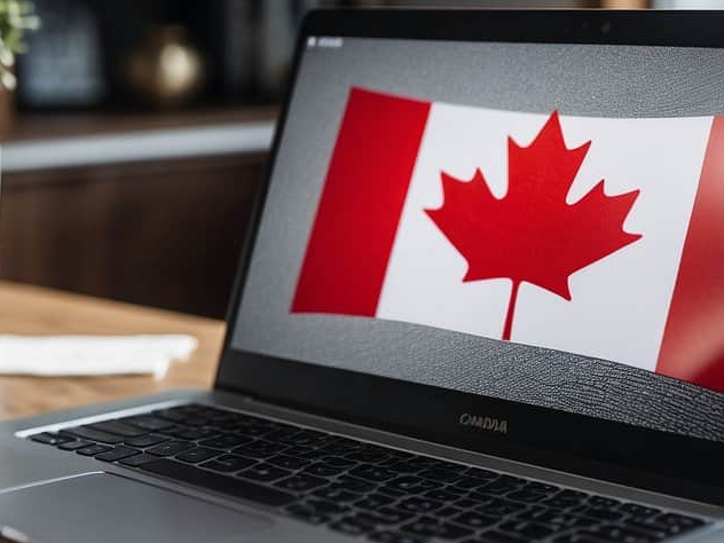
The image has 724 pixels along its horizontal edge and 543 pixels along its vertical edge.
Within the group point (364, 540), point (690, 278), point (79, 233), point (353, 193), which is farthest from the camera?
point (79, 233)

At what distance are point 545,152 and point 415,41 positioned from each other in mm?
146

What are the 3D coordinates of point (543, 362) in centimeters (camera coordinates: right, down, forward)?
(10, 5, 77)

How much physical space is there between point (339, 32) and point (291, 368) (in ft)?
0.78

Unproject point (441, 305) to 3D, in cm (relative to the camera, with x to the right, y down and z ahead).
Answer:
(5, 2, 83)

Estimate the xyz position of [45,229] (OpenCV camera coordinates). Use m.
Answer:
(-0.62, -0.08, 2.69)

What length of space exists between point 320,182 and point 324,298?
8 cm

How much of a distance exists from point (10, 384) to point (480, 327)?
0.40m

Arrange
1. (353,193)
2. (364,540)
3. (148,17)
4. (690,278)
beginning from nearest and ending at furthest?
1. (364,540)
2. (690,278)
3. (353,193)
4. (148,17)

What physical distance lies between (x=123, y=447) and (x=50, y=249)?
201 cm

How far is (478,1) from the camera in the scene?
336cm

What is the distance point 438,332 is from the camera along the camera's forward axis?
2.70 ft

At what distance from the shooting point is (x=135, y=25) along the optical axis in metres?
3.40

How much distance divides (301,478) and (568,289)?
0.62ft

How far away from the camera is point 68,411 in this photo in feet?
2.81

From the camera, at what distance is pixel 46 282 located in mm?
2696

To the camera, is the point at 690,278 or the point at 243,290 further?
the point at 243,290

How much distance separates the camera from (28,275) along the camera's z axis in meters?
2.66

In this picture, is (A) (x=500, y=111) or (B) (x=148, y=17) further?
(B) (x=148, y=17)

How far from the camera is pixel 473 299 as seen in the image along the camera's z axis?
81cm

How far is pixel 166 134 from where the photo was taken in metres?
2.92

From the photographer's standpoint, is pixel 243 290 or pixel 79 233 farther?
pixel 79 233

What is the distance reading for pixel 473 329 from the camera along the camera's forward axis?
807 millimetres
